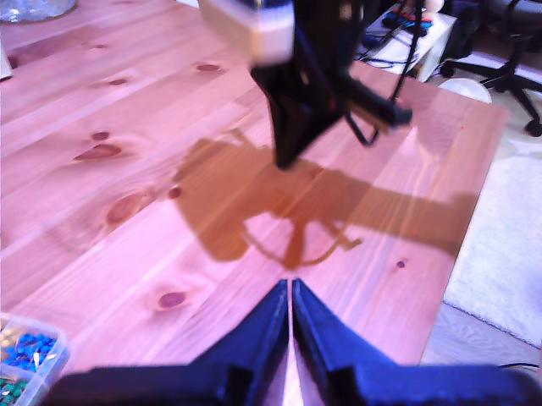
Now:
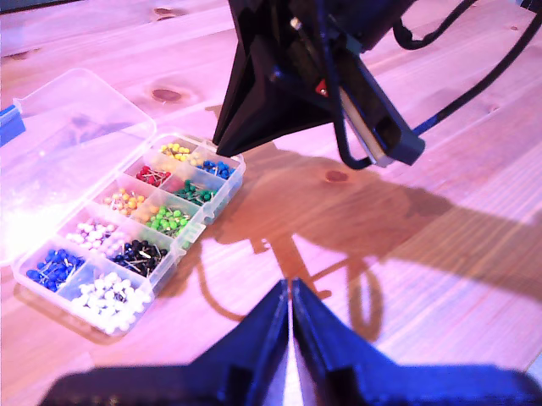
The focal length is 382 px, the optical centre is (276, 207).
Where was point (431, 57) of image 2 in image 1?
[256, 127]
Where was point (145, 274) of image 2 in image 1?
out of view
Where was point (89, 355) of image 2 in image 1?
out of view
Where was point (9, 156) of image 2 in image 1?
out of view
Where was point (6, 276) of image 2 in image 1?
out of view
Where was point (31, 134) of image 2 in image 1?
out of view
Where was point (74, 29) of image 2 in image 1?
out of view
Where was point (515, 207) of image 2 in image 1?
[348, 280]
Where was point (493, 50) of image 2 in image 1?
hidden
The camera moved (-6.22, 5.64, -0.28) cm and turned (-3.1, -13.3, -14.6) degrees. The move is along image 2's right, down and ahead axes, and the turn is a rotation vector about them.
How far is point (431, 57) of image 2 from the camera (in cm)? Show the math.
Same point in image 1: (256, 127)
Lens distortion: small
With the camera's turn undone = (256, 127) rotated by (3.1, 13.3, 14.6) degrees = (369, 112)
Shift in x = 369 - 431 = -62 px
Pixels from centre = 369 - 276 = 93 px
Depth = (focal length * move right - pixels from centre * move ahead) / shift = (382 * (-6.22) - 93 * (-0.28)) / (-62) = (-2376.04 - (-26.04)) / (-62) = -2350 / (-62) = 37.9 cm
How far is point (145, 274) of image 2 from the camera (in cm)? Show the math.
Same point in image 1: out of view, so can't triangulate
Estimated depth: about 19.5 cm
